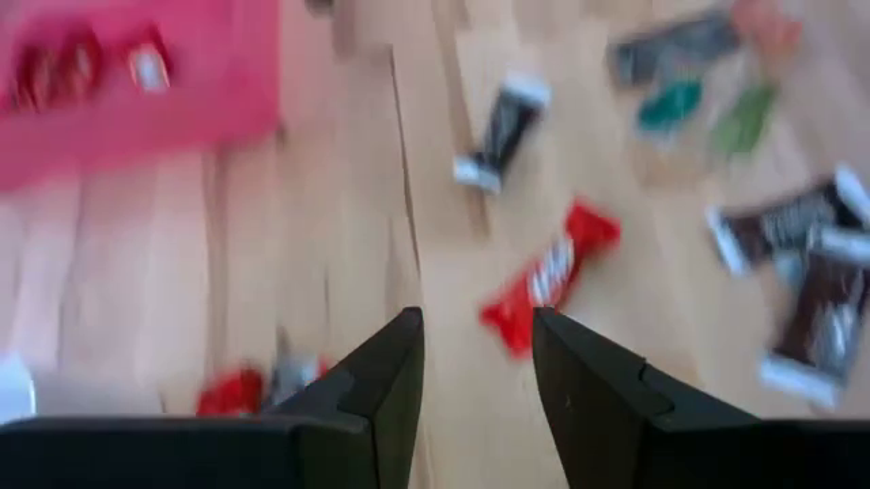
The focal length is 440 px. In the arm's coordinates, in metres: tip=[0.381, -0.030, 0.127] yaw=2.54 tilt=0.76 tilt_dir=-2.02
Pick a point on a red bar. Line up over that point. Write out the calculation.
Red bar: pixel (552, 272)
Going straight down, the gripper lands at: (496, 382)
Gap right in the image ≈ 0.031 m
Gap up in the image ≈ 0.049 m
Image right, in the arm's axes = (cos(yaw), sin(yaw)) = (cos(2.54), sin(2.54)) = (-0.824, 0.566)
Image up, in the arm's axes = (-sin(yaw), cos(yaw)) = (-0.566, -0.824)
Move = gap right × image right + gap up × image up = 0.031 × (-0.824, 0.566) + 0.049 × (-0.566, -0.824) = (-0.053, -0.023) m
Target = tip + move = (0.381, -0.030) + (-0.053, -0.023) = (0.328, -0.053) m
Length of the move = √((-0.053)² + (-0.023)²) = 0.058 m
Lined up before moving (within 0.02 m)? 0.058 ≥ 0.02, so no
